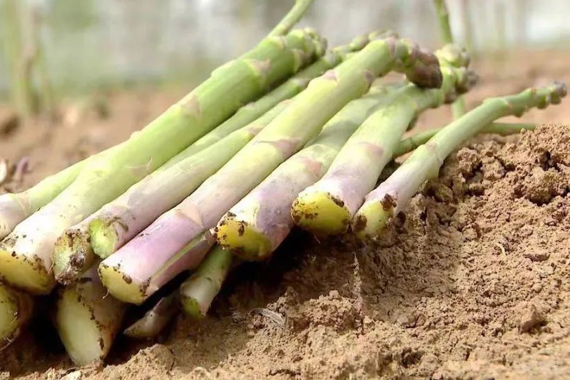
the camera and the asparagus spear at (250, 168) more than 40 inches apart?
No.
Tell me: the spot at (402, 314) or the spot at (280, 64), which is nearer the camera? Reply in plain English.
Looks like the spot at (402, 314).
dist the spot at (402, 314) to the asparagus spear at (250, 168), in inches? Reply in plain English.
I get 3.1 inches.
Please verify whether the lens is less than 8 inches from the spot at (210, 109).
No.
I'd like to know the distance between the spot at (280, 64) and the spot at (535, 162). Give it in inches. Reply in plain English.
About 4.8 inches apart.
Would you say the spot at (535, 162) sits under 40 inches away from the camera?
Yes.
